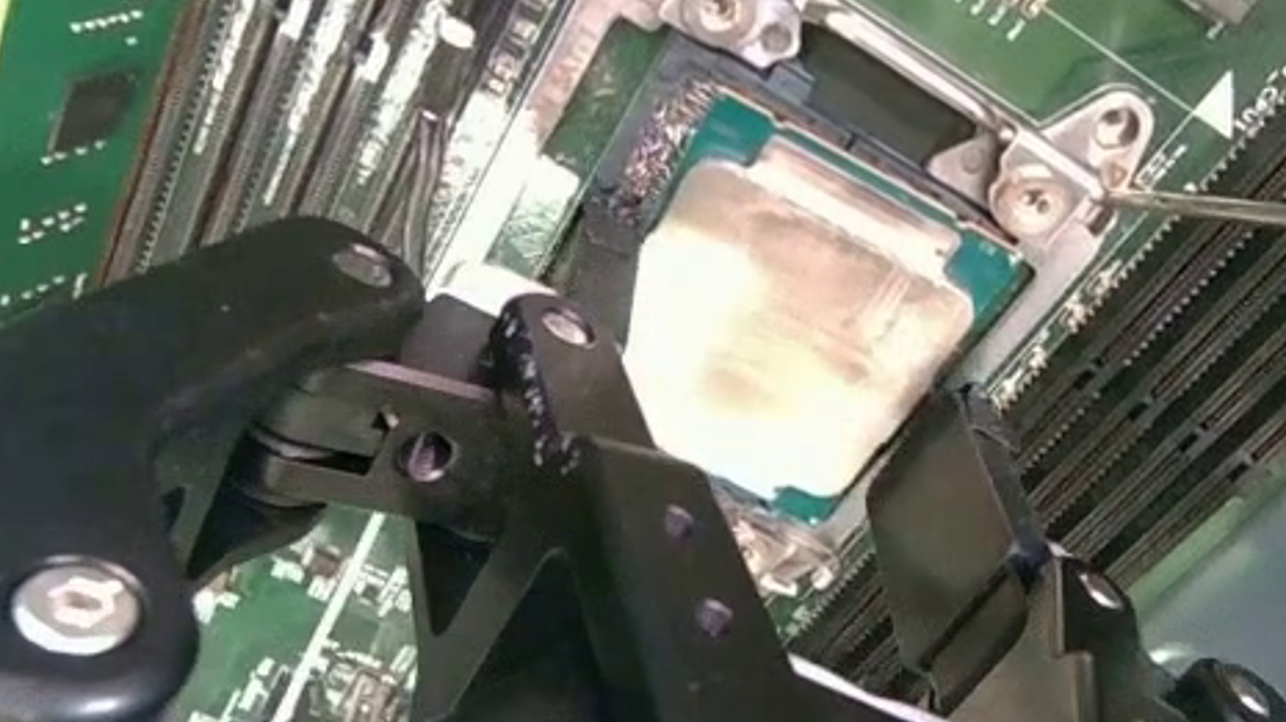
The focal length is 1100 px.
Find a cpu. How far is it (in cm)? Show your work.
Pixel: (795, 311)
Opposite edges: (644, 240), (926, 388)
Span in pixels = sqrt((926 - 644)^2 + (388 - 240)^2) = 318 px
True span: about 4.5 cm
Distance = focal length * true span / span in pixels = 1100 * 4.5 / 318 = 15.6 cm
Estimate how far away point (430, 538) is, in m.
0.114
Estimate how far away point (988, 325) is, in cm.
15.4
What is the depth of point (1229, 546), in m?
0.175
